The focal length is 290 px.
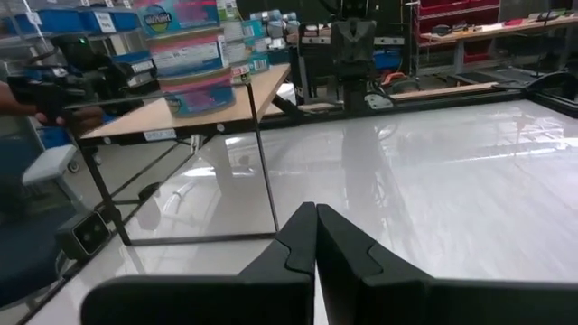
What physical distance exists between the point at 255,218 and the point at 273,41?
8.509 ft

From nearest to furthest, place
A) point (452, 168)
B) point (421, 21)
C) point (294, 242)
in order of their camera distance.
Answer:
1. point (294, 242)
2. point (452, 168)
3. point (421, 21)

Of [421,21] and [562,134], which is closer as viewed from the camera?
[562,134]

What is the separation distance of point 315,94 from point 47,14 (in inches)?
115.97

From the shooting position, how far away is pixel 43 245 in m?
0.960

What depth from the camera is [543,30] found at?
8.649 feet

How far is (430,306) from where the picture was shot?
37 mm

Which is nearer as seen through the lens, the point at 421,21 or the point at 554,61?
the point at 554,61

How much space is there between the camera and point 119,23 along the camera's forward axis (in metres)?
3.807

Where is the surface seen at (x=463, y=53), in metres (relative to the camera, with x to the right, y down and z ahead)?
(1.807, -1.151, 3.015)

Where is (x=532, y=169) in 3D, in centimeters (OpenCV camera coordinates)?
(33.0, 0.7, 39.4)

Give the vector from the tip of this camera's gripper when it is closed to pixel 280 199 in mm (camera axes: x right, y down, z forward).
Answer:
(-25, 34, 317)

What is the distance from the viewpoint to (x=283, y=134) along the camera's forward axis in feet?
2.255

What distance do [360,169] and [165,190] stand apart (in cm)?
33.9

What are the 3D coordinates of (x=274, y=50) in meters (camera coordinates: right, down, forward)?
(-0.146, -1.035, 2.647)

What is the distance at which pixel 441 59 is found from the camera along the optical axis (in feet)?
11.996

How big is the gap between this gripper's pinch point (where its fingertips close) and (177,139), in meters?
0.241

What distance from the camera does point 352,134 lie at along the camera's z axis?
2.019 ft

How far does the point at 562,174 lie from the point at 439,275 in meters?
0.255

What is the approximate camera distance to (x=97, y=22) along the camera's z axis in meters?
3.565

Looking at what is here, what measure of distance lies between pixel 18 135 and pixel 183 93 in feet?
3.790

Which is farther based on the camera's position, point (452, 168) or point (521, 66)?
point (521, 66)

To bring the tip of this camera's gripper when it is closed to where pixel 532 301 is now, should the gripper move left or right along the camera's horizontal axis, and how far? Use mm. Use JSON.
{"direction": "right", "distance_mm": 19}

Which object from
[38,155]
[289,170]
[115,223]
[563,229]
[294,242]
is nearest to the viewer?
[294,242]

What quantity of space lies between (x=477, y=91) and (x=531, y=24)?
2.847 meters

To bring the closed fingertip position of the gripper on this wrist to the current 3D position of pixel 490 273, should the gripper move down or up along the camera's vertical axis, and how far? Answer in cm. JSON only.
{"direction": "down", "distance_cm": 7.9}

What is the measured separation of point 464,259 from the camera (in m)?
0.276
